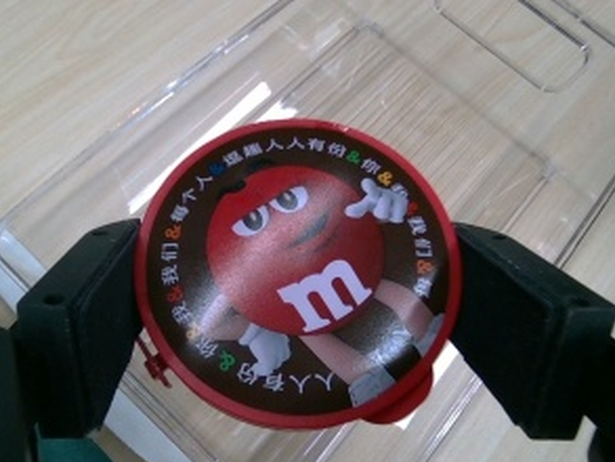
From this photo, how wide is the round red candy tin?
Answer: 6.3 centimetres
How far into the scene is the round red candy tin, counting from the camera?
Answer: 8.8 centimetres
